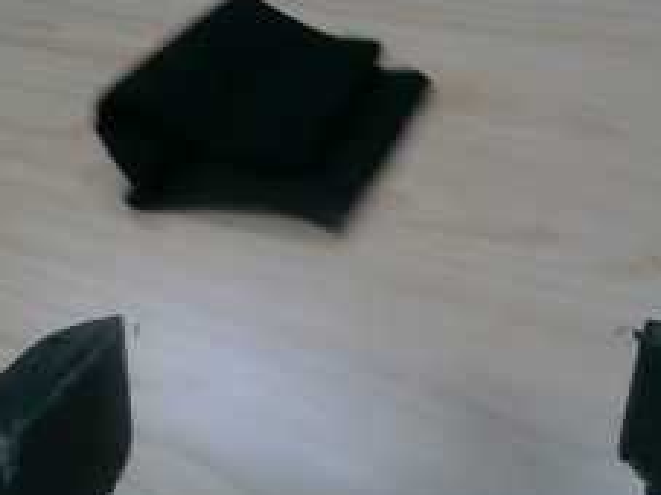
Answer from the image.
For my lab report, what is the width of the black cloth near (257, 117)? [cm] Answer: ~9.3 cm.
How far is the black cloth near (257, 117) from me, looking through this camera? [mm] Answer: ~221 mm.
